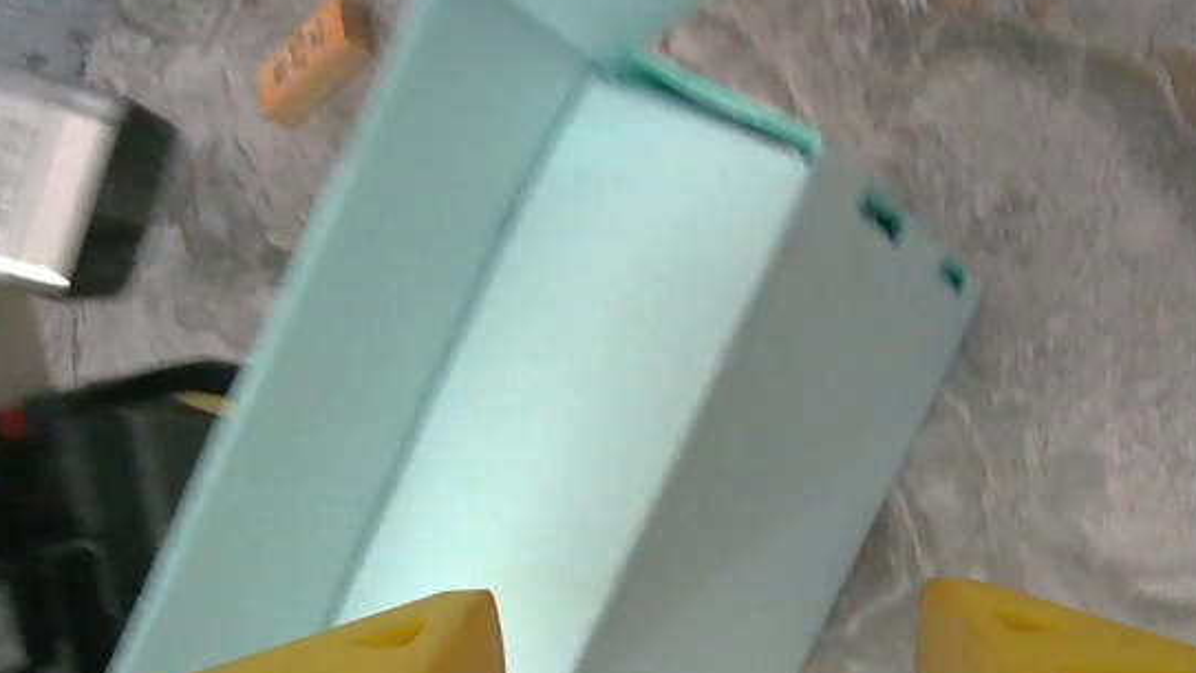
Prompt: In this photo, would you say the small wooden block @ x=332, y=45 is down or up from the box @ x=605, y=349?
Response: up

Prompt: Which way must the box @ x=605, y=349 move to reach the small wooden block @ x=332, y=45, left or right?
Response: left

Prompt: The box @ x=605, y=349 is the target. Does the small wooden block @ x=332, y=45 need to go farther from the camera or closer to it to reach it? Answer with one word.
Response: closer

